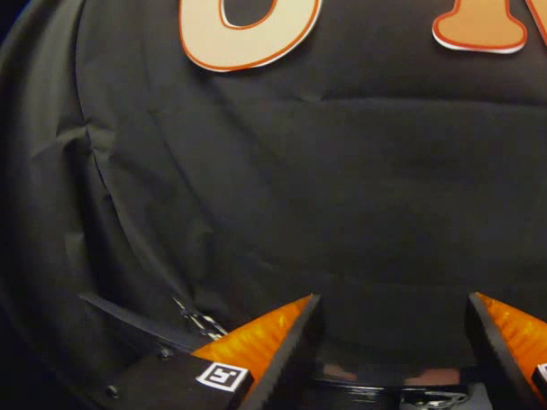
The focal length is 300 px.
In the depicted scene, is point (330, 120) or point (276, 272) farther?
point (276, 272)

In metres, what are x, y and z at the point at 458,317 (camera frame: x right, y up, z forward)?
(0.363, -0.290, 0.496)

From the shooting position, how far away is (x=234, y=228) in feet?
2.070

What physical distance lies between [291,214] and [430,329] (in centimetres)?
43.2

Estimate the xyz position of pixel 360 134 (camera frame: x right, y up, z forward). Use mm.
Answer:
(115, 110, 379)

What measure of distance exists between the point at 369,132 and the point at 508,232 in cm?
28.7

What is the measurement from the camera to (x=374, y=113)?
0.353m

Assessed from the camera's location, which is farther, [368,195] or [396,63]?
[368,195]

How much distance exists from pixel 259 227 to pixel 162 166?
274 mm

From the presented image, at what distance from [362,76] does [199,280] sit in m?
0.715

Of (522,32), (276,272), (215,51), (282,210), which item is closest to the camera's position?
(522,32)

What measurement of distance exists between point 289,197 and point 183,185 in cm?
27.7

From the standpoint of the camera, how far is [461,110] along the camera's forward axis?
293 mm

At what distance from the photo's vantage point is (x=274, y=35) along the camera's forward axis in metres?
0.356

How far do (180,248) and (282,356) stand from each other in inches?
27.48

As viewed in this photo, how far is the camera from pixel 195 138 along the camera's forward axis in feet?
1.768

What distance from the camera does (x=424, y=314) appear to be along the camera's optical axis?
531mm

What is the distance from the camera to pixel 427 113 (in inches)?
12.50

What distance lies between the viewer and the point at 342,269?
548mm

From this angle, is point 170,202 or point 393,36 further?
point 170,202

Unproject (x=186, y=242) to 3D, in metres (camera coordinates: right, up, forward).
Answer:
(-0.235, -0.111, 0.753)

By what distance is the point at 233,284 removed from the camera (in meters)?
0.773

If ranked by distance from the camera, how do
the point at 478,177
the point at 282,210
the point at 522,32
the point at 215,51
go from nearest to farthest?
the point at 522,32
the point at 478,177
the point at 215,51
the point at 282,210
